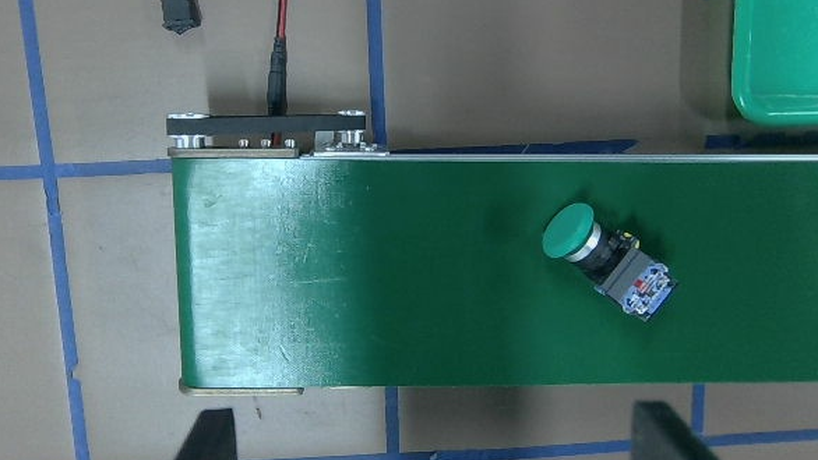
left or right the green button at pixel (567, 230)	right
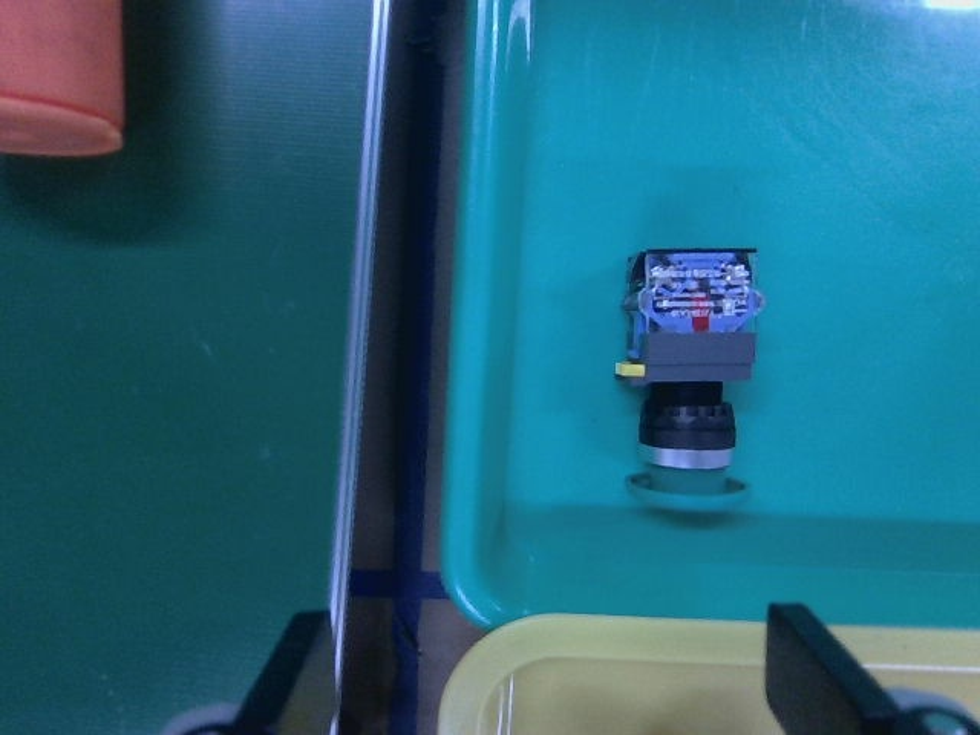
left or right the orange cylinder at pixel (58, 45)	left
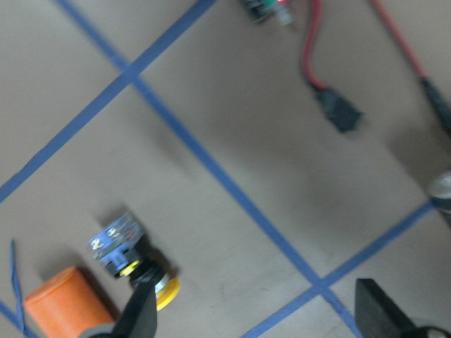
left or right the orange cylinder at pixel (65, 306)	left
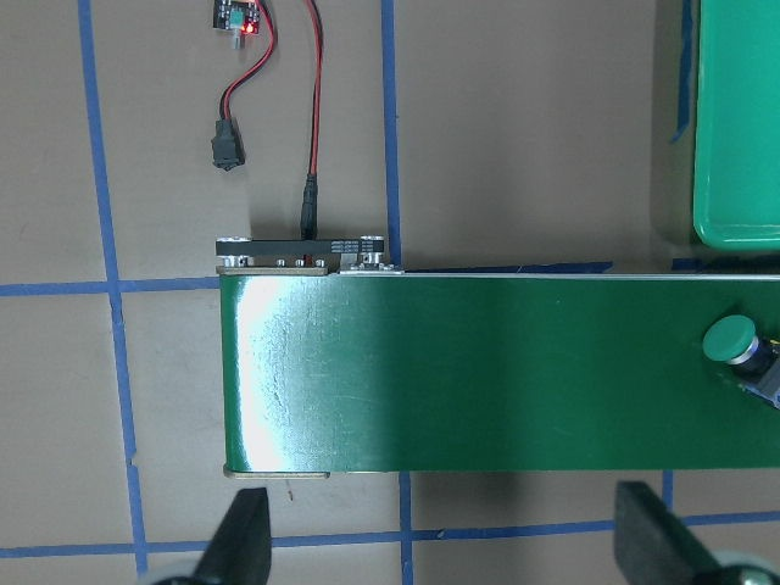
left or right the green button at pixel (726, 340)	right
